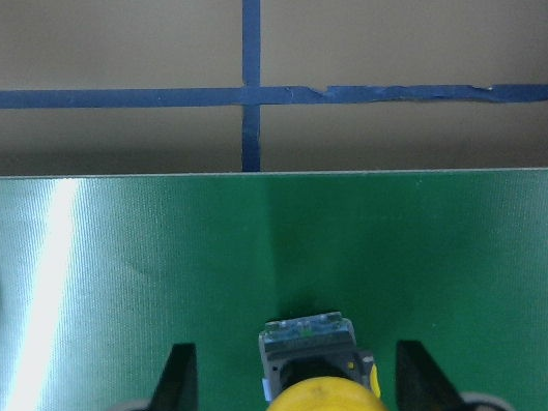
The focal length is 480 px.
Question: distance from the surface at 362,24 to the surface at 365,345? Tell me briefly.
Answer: Around 168 mm.

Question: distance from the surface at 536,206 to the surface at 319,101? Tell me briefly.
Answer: Around 120 mm.

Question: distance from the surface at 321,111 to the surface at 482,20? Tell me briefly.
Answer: Around 100 mm.

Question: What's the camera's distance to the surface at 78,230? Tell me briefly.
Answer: 199 mm or so.

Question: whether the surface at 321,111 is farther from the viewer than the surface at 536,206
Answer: yes

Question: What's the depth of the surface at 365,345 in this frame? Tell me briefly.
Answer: 203 mm.

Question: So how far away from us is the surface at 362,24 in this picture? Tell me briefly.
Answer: Roughly 260 mm from the viewpoint.

